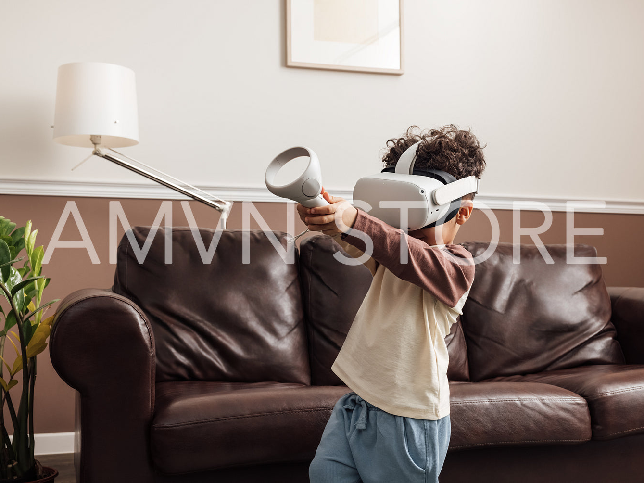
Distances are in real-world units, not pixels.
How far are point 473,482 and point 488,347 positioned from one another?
0.63m

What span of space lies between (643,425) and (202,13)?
89.3 inches

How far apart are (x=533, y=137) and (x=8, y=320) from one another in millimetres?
2407

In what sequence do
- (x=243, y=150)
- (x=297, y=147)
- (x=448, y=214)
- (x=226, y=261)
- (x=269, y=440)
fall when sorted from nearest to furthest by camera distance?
(x=297, y=147) < (x=448, y=214) < (x=269, y=440) < (x=226, y=261) < (x=243, y=150)

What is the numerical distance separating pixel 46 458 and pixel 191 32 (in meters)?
1.83

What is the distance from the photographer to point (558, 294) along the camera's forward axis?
220 cm

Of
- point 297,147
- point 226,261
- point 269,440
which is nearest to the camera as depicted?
point 297,147

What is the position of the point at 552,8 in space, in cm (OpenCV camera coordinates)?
(116, -117, 299)

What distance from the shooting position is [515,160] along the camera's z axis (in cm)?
293

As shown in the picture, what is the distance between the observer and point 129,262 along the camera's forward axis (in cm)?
191

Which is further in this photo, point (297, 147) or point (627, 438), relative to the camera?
point (627, 438)

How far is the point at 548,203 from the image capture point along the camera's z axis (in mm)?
2933

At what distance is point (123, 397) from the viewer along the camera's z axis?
1.41 m

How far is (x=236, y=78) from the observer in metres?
2.64

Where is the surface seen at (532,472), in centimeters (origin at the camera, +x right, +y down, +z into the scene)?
(56, 62, 159)

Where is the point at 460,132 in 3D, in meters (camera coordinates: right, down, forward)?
(0.28, -0.22, 1.20)

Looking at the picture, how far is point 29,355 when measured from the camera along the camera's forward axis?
1.76 metres

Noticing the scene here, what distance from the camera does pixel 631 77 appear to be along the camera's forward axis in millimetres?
3070

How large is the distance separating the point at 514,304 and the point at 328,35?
1.45m

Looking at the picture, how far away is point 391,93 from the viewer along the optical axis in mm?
2799

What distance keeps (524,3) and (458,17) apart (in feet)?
1.22

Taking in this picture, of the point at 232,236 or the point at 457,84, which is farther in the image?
the point at 457,84

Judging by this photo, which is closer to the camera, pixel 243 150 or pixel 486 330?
pixel 486 330
